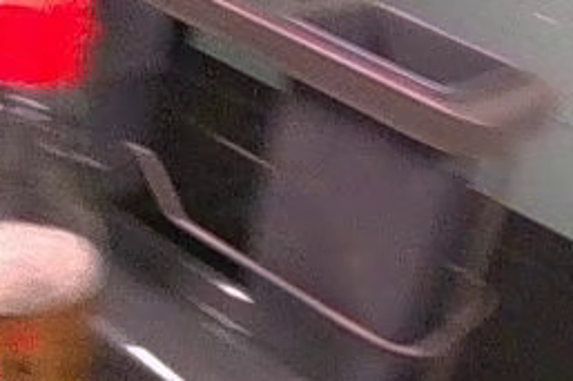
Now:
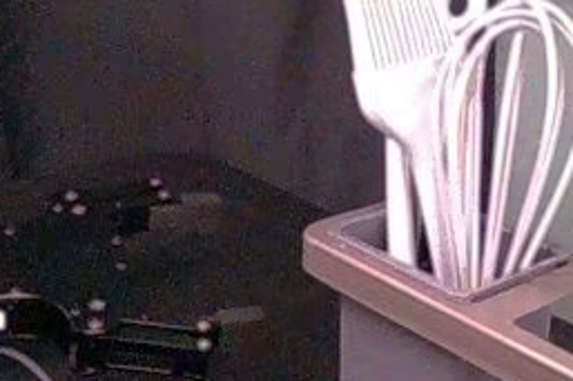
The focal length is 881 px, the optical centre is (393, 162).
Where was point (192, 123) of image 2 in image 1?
out of view
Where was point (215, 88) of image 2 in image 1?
out of view
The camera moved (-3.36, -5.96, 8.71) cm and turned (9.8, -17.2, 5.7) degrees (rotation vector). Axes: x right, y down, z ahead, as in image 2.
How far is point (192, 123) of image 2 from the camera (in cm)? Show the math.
In image 1: out of view, so can't triangulate
Depth: about 86.7 cm
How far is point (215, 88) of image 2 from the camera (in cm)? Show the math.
In image 1: out of view, so can't triangulate
Depth: about 86.5 cm
